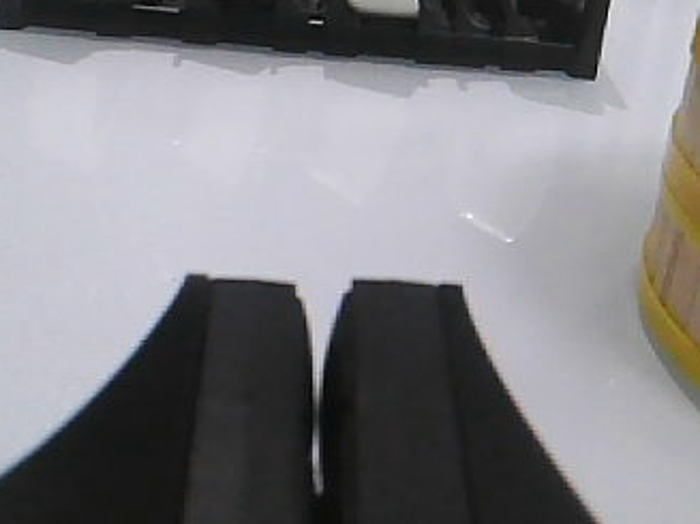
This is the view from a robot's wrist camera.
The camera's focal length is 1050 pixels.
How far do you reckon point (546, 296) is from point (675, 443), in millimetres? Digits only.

94

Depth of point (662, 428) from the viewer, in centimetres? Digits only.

41

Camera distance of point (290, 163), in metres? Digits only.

0.56

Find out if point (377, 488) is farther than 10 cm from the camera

No

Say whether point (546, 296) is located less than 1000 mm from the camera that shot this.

Yes

